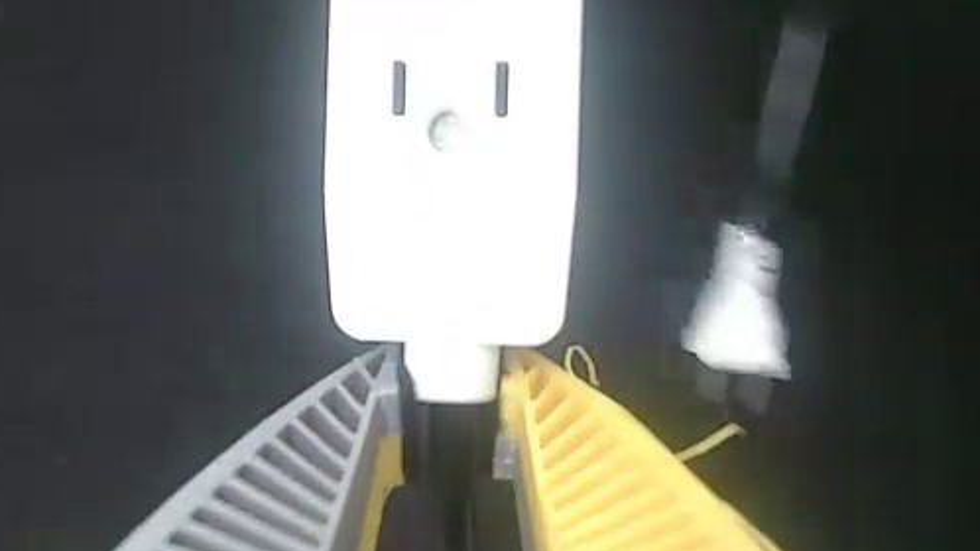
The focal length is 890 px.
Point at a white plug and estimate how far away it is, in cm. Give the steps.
Position in the image: (453, 16)
Edge pixels: (325, 158), (575, 163)
Size in pixels = sqrt((575 - 325)^2 + (163 - 158)^2) = 250 px
Actual size: about 3.2 cm
Distance = focal length * actual size / size in pixels = 890 * 3.2 / 250 = 11.4 cm
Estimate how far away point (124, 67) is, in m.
0.266
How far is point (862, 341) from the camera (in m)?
0.257
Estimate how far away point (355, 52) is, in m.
0.114
